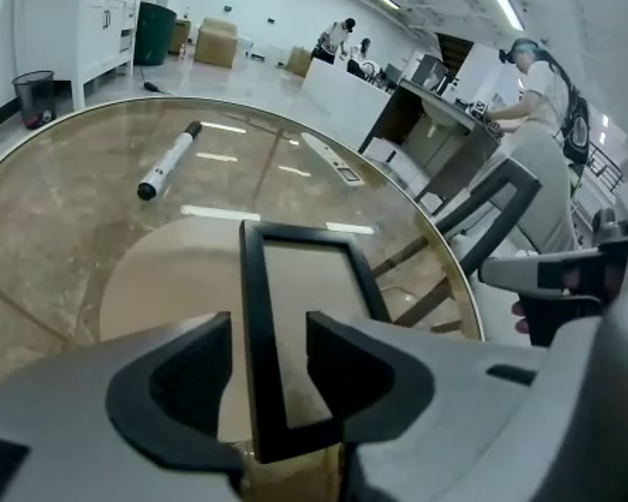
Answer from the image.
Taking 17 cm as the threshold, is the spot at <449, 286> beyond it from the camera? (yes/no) yes
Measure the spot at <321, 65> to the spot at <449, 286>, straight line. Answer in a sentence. It's about 357 cm.
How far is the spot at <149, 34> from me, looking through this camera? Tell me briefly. Maybe 99 cm.
